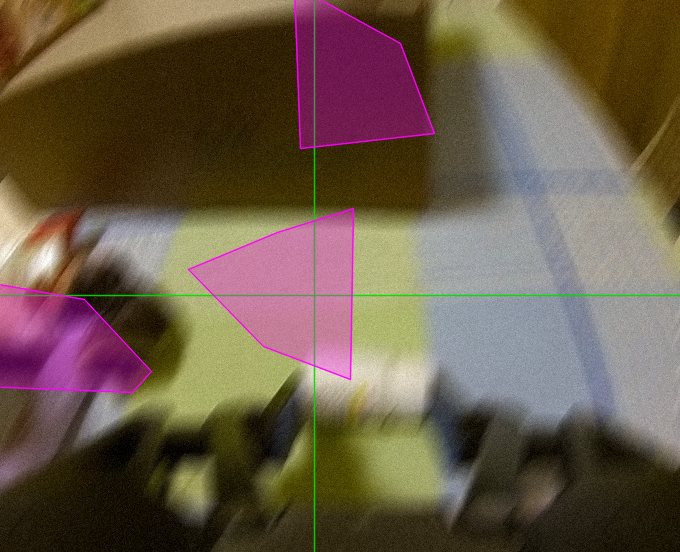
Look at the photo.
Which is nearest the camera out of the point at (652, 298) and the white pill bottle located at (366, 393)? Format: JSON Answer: {"result": "white pill bottle located at (366, 393)"}
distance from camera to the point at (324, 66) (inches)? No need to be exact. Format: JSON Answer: {"result_in": 6}
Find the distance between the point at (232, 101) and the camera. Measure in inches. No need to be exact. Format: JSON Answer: {"result_in": 7}
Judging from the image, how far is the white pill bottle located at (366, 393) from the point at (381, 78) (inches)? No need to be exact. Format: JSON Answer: {"result_in": 5}
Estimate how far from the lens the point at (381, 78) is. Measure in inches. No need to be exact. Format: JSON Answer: {"result_in": 6}
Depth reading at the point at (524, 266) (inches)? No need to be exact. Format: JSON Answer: {"result_in": 8}
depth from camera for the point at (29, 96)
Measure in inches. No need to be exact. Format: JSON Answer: {"result_in": 7}
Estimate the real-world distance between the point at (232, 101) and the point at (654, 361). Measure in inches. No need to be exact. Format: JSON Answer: {"result_in": 9}
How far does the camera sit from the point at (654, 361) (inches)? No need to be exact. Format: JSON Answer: {"result_in": 6}
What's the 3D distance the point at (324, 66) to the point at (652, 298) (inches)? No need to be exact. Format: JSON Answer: {"result_in": 8}
